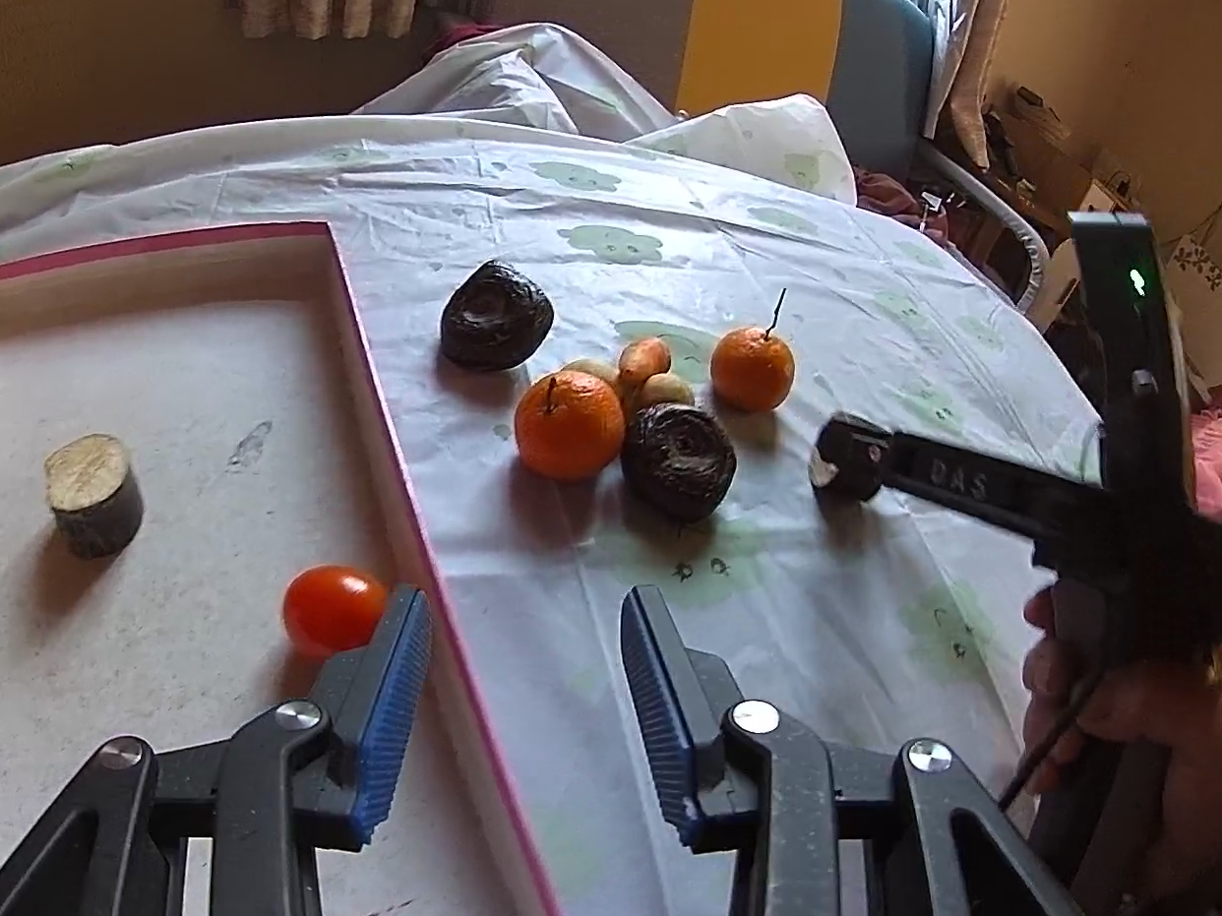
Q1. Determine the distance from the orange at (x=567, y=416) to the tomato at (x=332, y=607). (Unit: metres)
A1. 0.100 m.

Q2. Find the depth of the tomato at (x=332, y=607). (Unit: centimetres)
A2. 14.2 cm.

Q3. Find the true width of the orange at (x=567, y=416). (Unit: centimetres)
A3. 3.8 cm.

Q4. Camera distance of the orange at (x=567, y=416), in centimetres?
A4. 20.3 cm.

